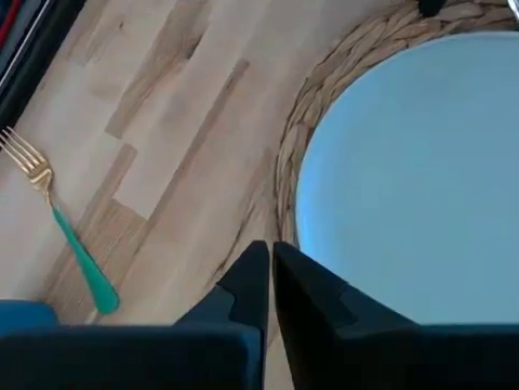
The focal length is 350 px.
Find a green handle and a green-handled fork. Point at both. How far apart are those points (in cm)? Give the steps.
Green handle: pixel (104, 294), depth: about 32.5 cm
Green-handled fork: pixel (35, 166), depth: about 35.4 cm
Offset in the image plane: about 14.7 cm
Depth offset = 35.4 - 32.5 = 2.9 cm
Straight-line distance = sqrt(offset in the image plane^2 + depth offset^2) = sqrt(14.7^2 + 2.9^2) = 15.0 cm
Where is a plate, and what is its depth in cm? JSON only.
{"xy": [440, 207], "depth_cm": 26.6}
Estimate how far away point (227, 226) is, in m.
0.311
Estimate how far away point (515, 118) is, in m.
0.264
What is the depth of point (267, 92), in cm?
31.8
